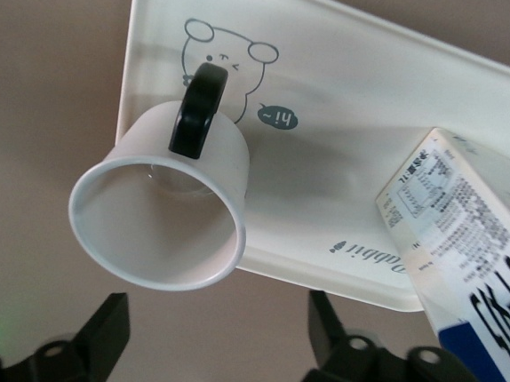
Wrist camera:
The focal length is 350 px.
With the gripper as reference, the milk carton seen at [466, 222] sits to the right.
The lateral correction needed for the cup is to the left.
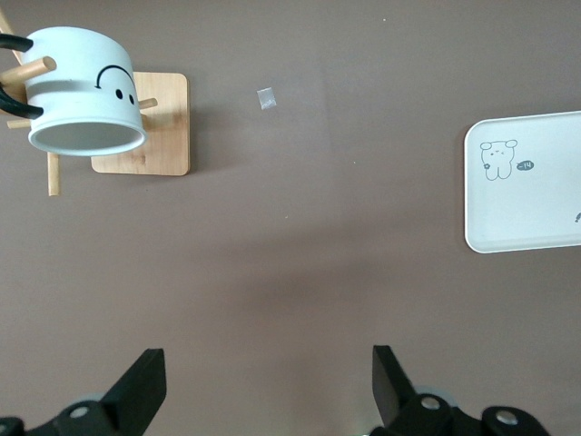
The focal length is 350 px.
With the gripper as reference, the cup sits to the left.
